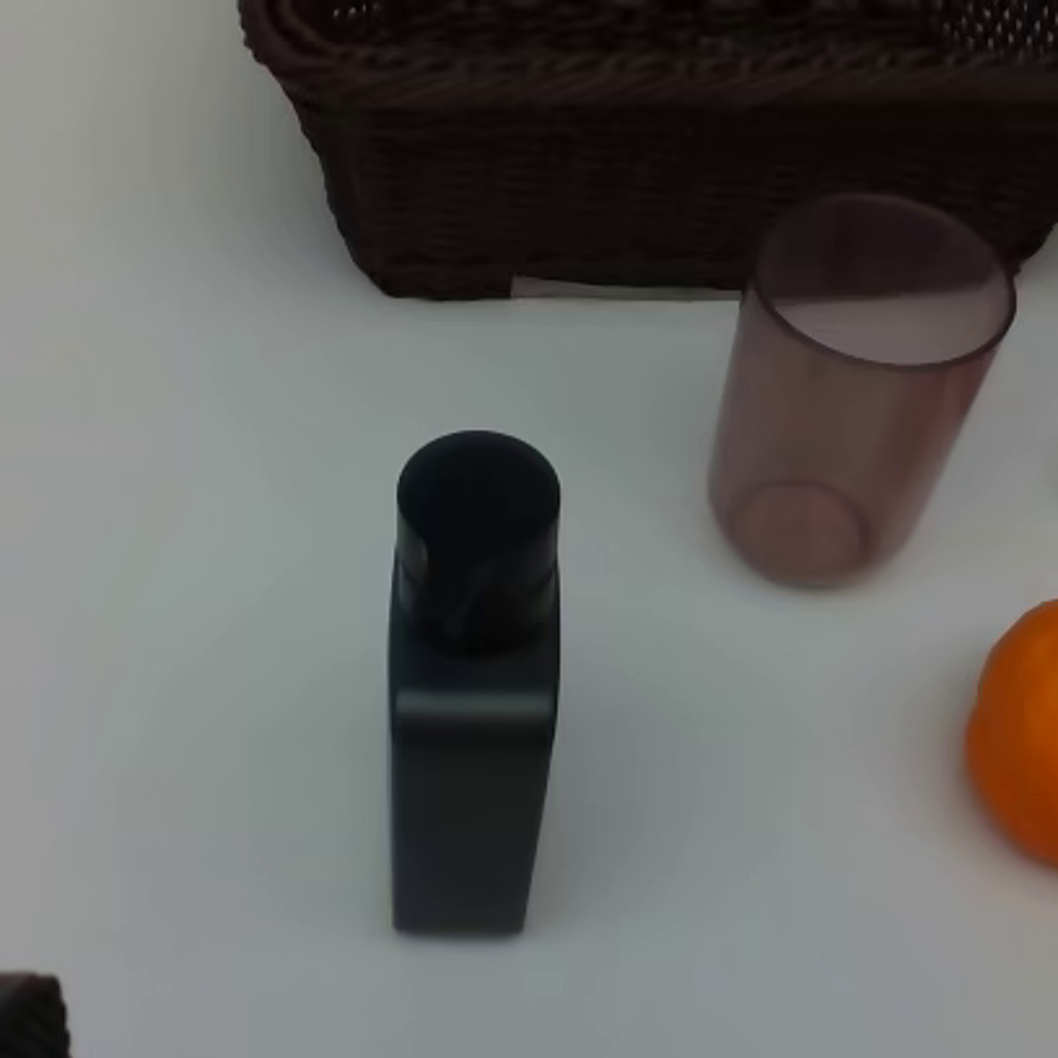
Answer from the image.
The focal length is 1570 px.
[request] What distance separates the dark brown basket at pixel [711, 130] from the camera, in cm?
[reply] 46.8 centimeters
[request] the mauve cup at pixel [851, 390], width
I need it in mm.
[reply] 64 millimeters
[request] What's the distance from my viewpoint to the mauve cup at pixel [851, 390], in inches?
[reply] 15.3 inches
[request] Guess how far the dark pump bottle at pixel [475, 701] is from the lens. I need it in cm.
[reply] 29.6 centimeters
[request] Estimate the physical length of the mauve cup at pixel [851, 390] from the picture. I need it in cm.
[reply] 11.4 centimeters
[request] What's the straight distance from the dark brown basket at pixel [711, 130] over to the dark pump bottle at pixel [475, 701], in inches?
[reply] 9.6 inches
